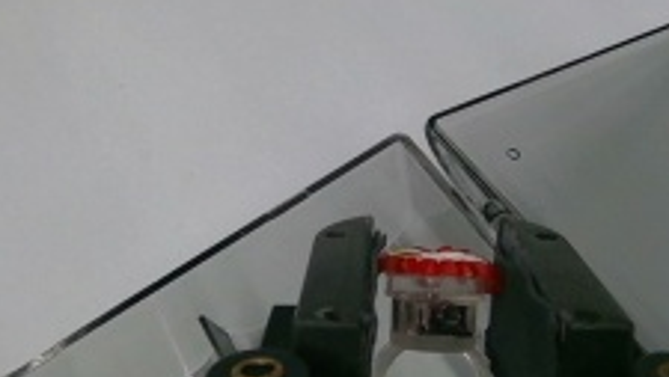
- sensor-to-point <521, 354> distance: 81 mm
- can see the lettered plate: No
- lens-to-point <613, 333> distance: 68 mm
- box (x, y): <185, 357>
